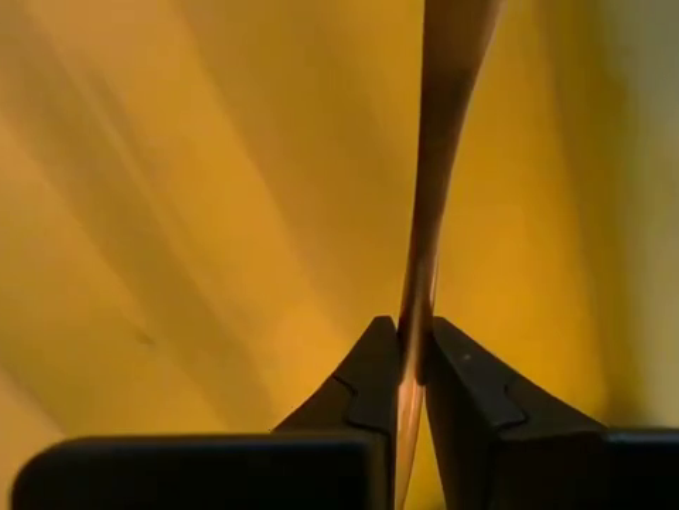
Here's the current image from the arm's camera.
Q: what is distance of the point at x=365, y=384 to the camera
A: 2.8 in
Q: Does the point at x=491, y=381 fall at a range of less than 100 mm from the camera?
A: Yep
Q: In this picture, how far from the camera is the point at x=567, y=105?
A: 5.0 in
